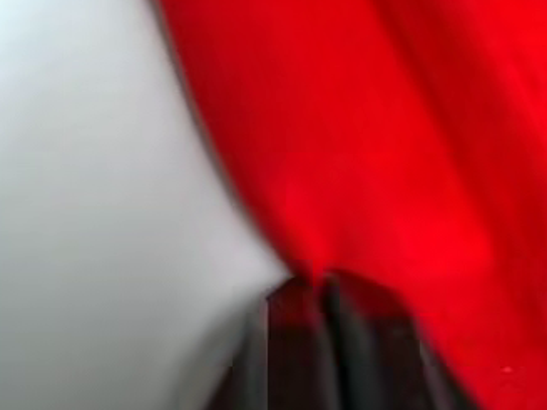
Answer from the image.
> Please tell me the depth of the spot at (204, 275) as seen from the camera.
Roughly 95 mm from the viewpoint.
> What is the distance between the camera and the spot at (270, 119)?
102 mm, roughly.
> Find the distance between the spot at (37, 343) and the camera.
The depth is 93 mm.
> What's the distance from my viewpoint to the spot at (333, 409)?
66 mm from the camera.
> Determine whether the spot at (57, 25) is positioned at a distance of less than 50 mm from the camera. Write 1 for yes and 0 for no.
0
